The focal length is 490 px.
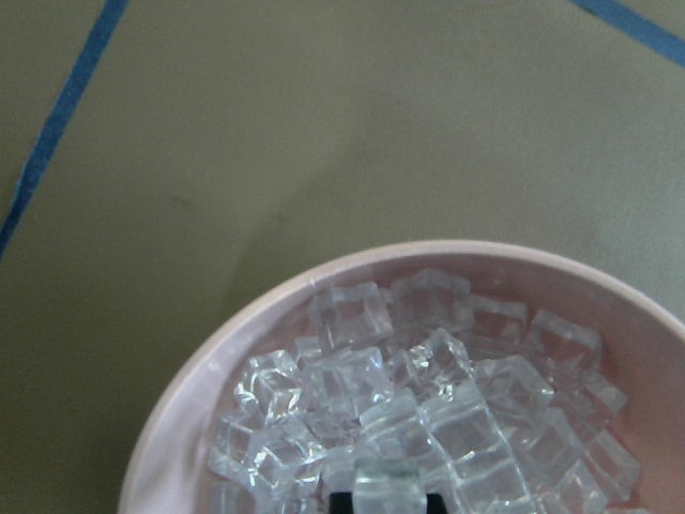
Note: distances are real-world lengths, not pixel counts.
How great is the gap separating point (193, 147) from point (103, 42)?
0.065 metres

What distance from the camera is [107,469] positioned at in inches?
9.94

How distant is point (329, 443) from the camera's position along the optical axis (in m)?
0.190

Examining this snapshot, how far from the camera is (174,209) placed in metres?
0.241

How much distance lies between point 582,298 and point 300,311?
0.100 metres

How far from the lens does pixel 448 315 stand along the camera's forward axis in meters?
0.195

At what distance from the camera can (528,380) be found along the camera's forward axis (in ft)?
0.620

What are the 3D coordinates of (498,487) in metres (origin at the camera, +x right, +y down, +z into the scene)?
(0.057, 0.085, 0.181)

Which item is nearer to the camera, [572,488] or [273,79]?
[572,488]

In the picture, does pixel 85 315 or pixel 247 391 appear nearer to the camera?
pixel 247 391

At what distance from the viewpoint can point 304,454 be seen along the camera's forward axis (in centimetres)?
19.0

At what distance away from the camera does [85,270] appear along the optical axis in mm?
244

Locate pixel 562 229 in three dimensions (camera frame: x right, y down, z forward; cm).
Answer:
(10.4, -1.2, 23.6)

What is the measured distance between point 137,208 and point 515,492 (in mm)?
206

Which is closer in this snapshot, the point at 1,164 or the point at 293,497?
the point at 293,497

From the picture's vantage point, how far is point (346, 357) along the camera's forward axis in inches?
7.49

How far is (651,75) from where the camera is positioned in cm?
22.9

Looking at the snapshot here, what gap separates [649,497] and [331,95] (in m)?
0.215

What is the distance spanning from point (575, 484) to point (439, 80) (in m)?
0.180

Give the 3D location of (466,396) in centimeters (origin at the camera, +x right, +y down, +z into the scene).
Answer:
(4.6, 5.3, 18.6)
